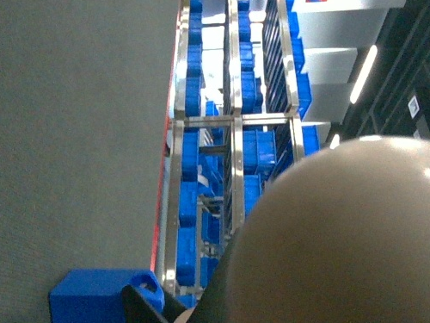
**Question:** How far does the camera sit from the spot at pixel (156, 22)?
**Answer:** 74.5 centimeters

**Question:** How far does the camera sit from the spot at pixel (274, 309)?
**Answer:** 12.7 centimeters

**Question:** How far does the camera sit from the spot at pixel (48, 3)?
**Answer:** 33.4 centimeters

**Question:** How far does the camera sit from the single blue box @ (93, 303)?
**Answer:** 31.0 centimeters

